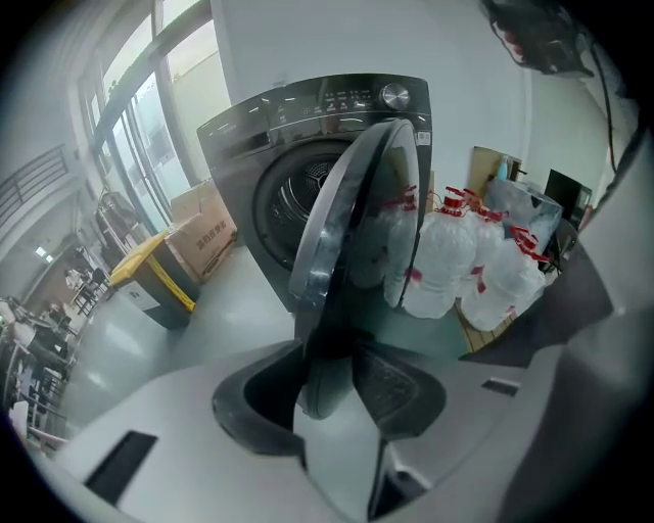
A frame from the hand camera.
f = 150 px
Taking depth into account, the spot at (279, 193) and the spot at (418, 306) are 71.4 cm apart.
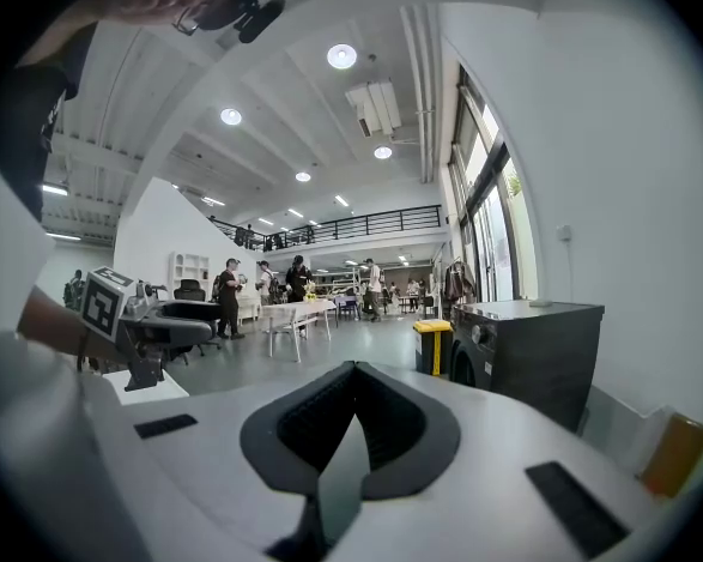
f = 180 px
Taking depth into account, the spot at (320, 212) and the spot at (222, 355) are 562.5 cm apart.
